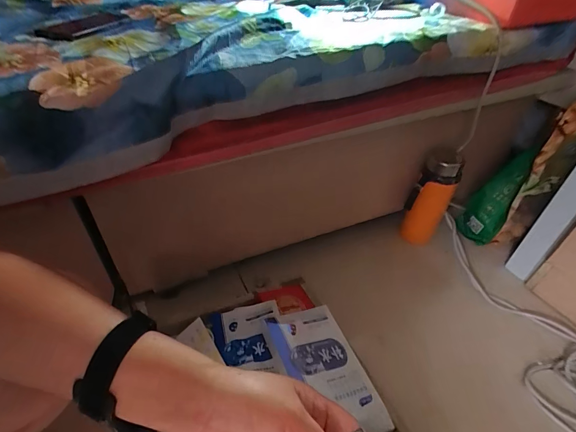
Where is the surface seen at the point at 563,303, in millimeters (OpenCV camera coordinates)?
(536, 172, 706)

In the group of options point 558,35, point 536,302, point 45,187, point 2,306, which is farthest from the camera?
point 536,302

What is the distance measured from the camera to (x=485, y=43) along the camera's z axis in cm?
57.6

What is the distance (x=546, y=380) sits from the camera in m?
0.617

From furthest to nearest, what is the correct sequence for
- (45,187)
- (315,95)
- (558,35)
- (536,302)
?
(536,302) → (558,35) → (315,95) → (45,187)

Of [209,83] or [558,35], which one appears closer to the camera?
[209,83]

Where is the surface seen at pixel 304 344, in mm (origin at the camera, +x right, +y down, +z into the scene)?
(22, 197, 511)

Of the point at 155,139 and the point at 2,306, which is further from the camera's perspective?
the point at 155,139

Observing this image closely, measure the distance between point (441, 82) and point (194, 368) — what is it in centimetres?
57.1

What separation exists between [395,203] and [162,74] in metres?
0.578

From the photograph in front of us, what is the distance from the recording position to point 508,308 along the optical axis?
0.739 metres

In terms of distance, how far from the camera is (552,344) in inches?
27.53

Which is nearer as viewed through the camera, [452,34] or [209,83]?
[209,83]

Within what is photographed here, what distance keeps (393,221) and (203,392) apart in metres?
0.713

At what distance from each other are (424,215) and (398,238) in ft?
0.284

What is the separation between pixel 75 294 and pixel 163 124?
0.721 ft

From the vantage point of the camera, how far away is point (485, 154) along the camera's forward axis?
90.9cm

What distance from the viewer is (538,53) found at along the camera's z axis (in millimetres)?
641

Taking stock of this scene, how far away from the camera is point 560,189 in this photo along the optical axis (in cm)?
68.6

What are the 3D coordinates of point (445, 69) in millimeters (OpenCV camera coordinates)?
(248, -234, 555)

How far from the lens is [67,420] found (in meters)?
0.510

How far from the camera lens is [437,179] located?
0.731 m

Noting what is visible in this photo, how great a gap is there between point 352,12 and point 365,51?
0.246 m
